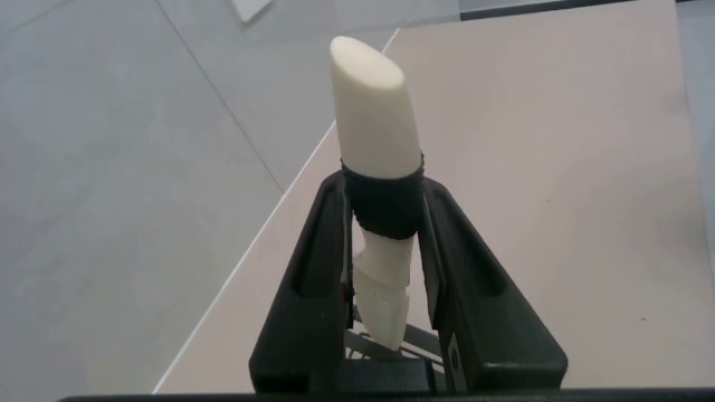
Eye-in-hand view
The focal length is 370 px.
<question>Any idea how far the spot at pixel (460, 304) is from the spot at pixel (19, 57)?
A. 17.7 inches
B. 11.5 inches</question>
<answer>A. 17.7 inches</answer>
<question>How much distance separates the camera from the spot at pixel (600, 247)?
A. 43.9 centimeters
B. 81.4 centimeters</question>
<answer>A. 43.9 centimeters</answer>
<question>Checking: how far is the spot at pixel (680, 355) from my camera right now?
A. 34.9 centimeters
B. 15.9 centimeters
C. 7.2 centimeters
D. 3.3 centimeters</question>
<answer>A. 34.9 centimeters</answer>
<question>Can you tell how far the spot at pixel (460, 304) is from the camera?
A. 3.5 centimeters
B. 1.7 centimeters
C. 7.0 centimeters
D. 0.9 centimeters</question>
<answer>C. 7.0 centimeters</answer>
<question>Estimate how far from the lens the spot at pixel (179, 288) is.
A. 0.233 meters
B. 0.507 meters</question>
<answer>B. 0.507 meters</answer>
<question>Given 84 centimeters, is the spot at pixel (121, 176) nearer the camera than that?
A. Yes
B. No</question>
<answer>A. Yes</answer>
